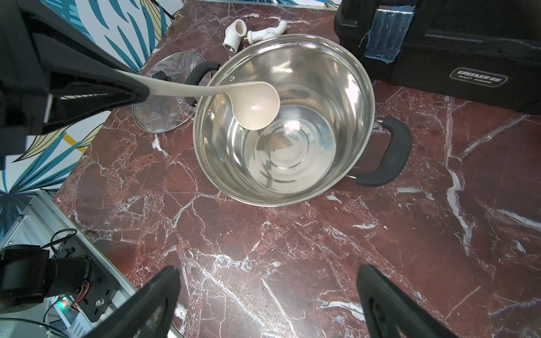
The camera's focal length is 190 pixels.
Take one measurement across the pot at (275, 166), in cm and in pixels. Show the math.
Real size ≈ 25.2 cm
Opposite edges: (195, 152), (372, 88)
Apparent size = √((372 − 195)² + (152 − 88)²) = 188 px
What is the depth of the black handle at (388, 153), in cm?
20.7
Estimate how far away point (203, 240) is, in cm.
36.3
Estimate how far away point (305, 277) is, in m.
0.30
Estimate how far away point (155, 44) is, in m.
0.66
